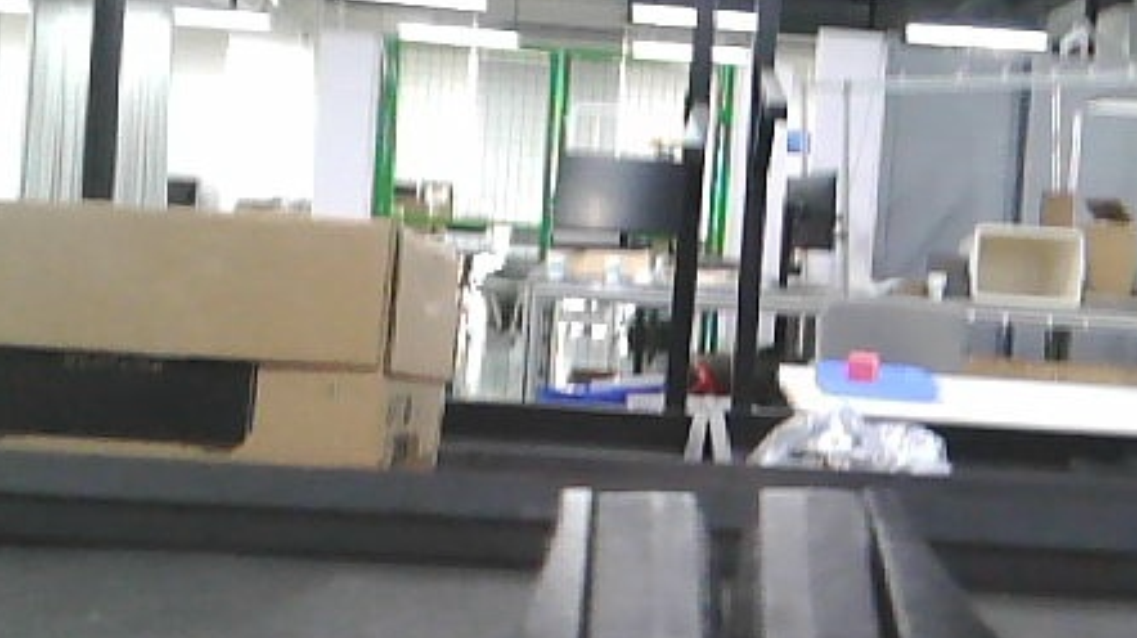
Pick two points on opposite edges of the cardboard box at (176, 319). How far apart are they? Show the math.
True size: about 20.7 cm
Endpoints: (169, 454), (183, 212)
Size in the image = sqrt((183 - 169)^2 + (454 - 212)^2) = 242 px
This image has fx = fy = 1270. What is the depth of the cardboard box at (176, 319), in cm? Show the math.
Distance = focal length * true size / size in the image = 1270 * 20.7 / 242 = 108.6 cm
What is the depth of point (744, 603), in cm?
9.3
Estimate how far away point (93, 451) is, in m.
1.080
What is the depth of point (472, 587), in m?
0.996
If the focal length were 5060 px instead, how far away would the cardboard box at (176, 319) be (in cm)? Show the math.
Distance = focal length * true size / size in the image = 5060 * 20.7 / 242 = 432.8 cm
